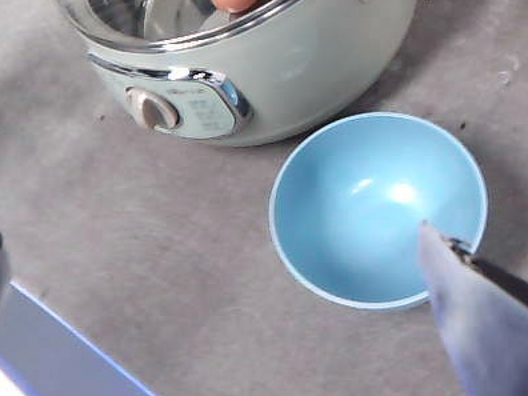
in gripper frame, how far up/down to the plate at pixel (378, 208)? 111 mm down
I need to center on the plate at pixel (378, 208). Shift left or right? Right
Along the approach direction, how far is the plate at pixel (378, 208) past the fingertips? 223 mm
